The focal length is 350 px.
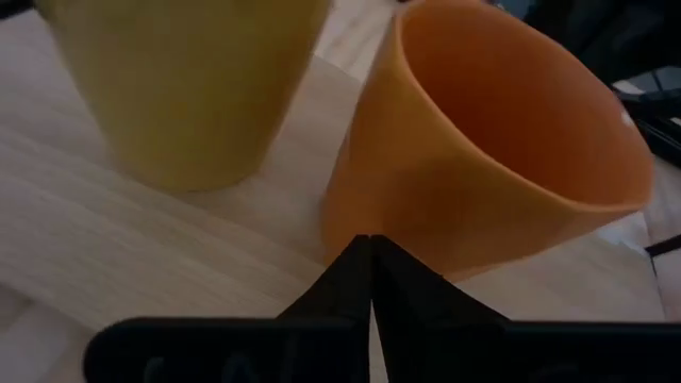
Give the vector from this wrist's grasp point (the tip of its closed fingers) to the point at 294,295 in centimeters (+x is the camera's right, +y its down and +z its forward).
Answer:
(-3.1, 2.3, 3.5)

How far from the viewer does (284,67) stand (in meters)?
0.109

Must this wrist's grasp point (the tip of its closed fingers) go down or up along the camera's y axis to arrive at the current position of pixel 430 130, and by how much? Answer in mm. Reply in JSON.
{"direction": "up", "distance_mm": 34}

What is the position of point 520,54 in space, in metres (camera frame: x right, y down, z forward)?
(0.064, -0.051, 0.123)

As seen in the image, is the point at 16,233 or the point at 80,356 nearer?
the point at 16,233

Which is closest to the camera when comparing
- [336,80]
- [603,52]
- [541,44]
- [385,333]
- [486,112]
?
[385,333]

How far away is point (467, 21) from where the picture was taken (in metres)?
0.116

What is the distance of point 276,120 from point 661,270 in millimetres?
298

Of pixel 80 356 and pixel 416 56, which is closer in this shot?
pixel 416 56

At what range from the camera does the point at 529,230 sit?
83 mm

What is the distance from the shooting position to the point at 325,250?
6.22 inches

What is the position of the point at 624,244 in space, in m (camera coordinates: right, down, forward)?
(0.207, 0.036, 0.251)

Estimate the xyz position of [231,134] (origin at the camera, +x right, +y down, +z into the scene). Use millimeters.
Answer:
(-40, -22, 124)

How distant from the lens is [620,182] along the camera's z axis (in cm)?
10.0

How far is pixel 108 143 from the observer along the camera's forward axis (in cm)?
14.2

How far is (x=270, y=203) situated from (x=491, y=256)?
100 mm

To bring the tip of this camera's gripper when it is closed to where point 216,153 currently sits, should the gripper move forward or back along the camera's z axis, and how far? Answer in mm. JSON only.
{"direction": "forward", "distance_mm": 22}

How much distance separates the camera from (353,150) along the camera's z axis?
0.112m

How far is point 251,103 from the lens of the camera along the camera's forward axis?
0.115 metres

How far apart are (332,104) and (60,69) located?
0.459 ft

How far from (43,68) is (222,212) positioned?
111 mm

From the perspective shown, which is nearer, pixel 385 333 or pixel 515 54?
pixel 385 333

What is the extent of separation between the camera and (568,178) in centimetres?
11.9

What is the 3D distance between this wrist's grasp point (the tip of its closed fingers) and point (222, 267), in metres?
0.068

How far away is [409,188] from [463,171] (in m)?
0.018

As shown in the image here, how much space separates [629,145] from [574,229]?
1.78 inches

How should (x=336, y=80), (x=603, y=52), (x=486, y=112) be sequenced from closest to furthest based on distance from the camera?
1. (x=486, y=112)
2. (x=603, y=52)
3. (x=336, y=80)
